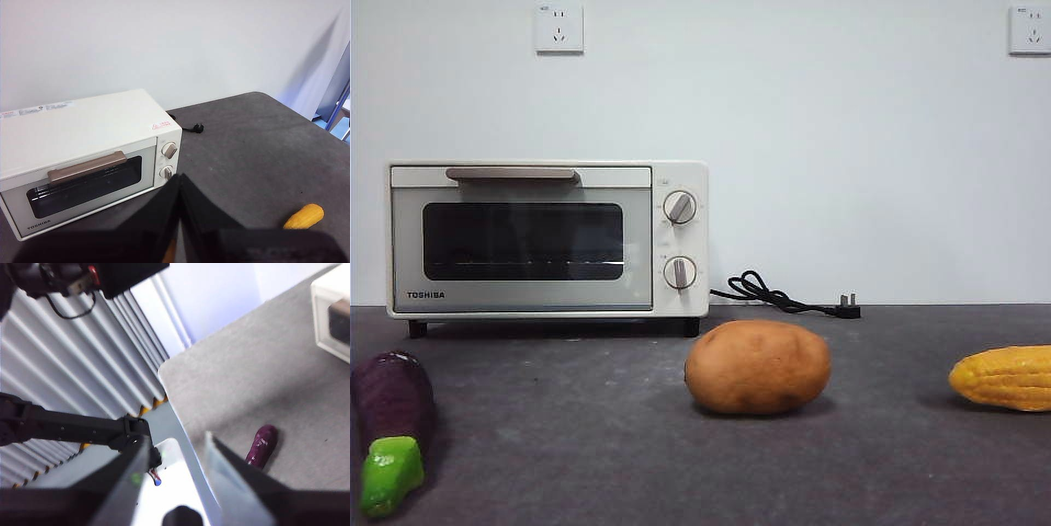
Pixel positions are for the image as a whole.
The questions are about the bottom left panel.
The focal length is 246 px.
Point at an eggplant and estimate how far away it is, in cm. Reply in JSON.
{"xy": [262, 445], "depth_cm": 51.0}
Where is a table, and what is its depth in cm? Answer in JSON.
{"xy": [257, 378], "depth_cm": 68.1}
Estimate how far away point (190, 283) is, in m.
1.373
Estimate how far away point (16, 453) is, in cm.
178.4
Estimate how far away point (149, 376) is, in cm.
176.3
